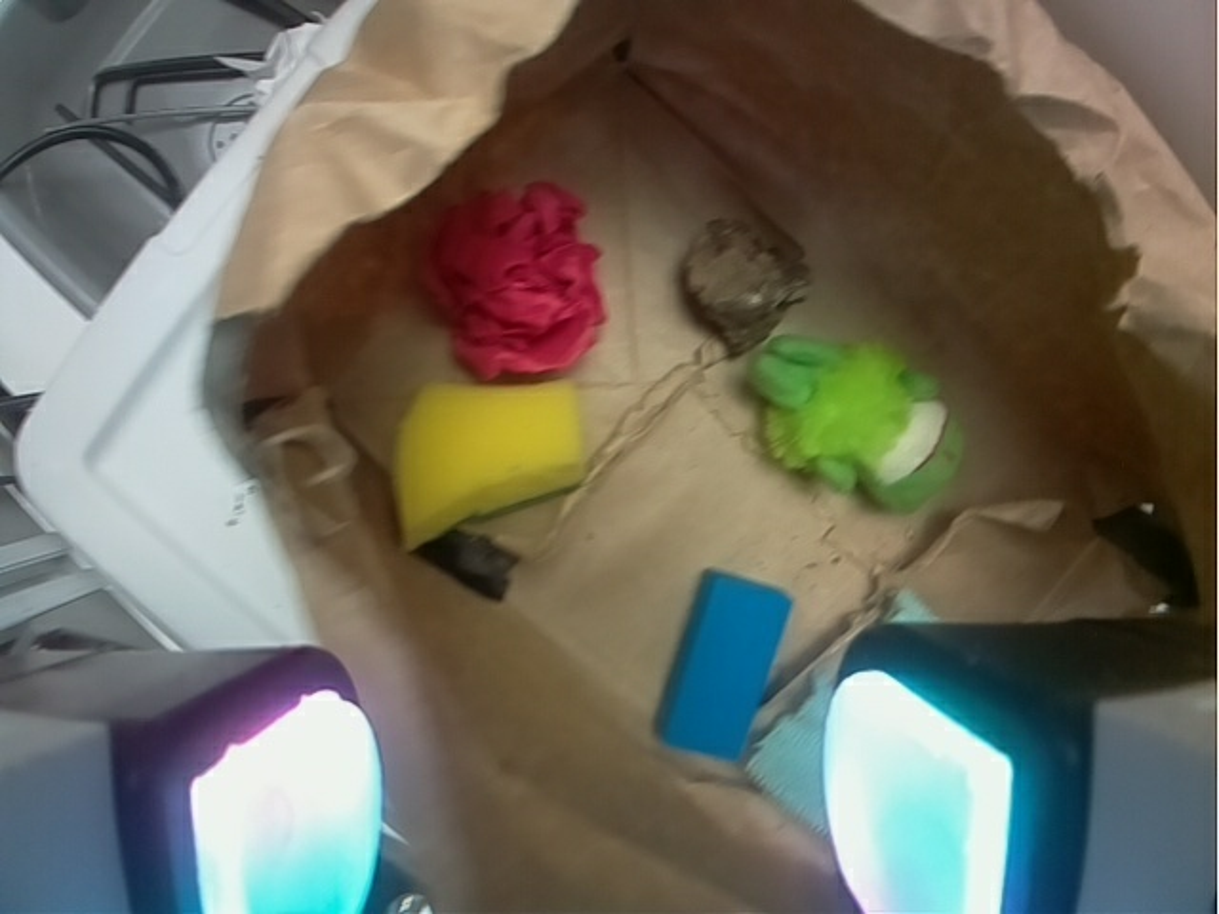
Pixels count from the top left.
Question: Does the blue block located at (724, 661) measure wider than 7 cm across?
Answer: No.

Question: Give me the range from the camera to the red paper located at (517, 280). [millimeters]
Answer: 177 mm.

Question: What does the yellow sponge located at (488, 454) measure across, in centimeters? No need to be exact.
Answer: 4 cm.

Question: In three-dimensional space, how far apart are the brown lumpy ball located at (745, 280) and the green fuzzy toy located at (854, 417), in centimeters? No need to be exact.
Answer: 5 cm.

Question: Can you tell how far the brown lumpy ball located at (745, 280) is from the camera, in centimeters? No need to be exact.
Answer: 18 cm.

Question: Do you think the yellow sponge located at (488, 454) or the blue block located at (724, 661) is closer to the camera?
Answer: The yellow sponge.

